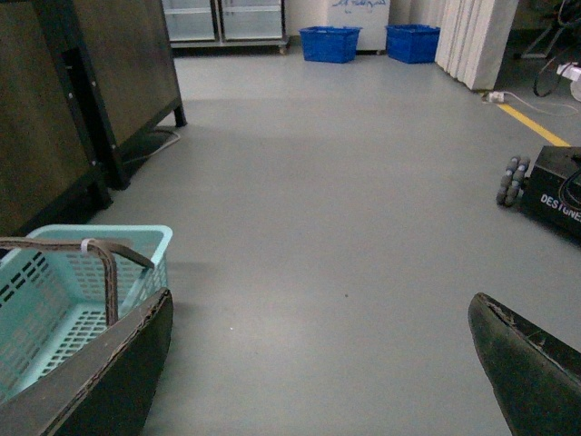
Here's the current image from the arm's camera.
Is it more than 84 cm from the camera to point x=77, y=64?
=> Yes.
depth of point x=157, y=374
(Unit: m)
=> Estimated at 0.09 m.
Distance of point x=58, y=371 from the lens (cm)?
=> Around 7 cm.
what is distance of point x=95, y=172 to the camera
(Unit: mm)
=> That's 1172 mm.
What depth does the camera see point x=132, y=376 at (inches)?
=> The camera is 3 in from point x=132, y=376.
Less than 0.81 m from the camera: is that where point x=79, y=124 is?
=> No.
